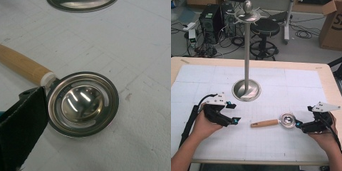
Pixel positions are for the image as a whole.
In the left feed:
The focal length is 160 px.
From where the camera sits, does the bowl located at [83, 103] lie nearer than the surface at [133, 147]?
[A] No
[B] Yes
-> [A] No
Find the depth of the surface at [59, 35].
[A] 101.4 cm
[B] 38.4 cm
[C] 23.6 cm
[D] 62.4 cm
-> [C] 23.6 cm
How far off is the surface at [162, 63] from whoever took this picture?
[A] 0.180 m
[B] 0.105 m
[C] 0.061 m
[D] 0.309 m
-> [A] 0.180 m
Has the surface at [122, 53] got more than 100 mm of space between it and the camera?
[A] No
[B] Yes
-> [B] Yes
